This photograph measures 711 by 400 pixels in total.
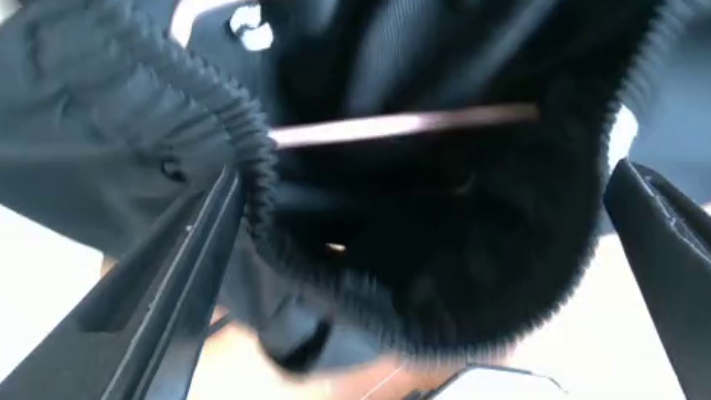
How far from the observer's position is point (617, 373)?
110.0cm

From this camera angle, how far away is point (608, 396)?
3.553 feet

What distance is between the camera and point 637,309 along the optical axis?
113.5 centimetres

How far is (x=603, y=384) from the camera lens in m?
1.09

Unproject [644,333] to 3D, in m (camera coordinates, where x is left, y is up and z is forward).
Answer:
(-0.689, -0.319, 1.118)

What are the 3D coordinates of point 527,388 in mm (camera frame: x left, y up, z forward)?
(-315, -344, 873)

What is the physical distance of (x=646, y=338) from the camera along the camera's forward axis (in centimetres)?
111.6

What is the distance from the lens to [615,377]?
109.7 cm

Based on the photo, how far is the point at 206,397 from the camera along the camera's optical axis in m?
1.13

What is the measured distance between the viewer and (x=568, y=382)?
1092 mm

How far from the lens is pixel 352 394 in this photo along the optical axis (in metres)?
1.12
